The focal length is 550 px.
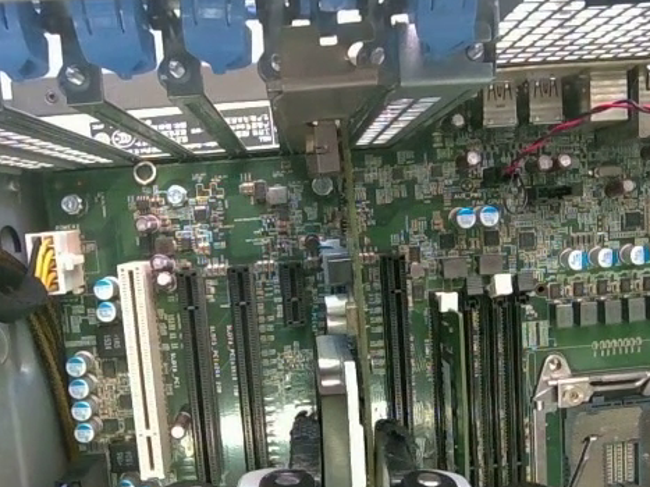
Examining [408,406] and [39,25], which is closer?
[39,25]

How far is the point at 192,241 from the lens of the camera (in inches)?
8.76

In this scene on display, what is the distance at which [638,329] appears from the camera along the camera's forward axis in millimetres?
232

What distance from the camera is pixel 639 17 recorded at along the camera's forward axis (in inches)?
5.80

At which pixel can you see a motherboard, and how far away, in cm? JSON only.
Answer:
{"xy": [254, 228], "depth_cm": 22.4}

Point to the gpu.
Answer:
(340, 464)

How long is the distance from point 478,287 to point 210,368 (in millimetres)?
113

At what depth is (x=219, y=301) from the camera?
8.81 inches

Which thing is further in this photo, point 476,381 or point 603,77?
point 476,381

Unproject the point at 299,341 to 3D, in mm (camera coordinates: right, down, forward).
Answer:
(-10, 41, 226)

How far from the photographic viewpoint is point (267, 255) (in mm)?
224

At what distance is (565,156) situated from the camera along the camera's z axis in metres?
0.220

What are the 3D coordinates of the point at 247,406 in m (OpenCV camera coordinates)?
(-0.033, 0.068, 0.226)

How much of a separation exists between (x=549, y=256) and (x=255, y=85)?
0.160 metres

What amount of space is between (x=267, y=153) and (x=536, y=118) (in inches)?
4.15

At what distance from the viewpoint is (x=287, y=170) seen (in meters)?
0.223

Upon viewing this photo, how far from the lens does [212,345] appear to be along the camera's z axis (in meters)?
0.224

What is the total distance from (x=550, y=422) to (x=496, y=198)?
0.099m

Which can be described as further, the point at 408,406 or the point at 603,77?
the point at 408,406
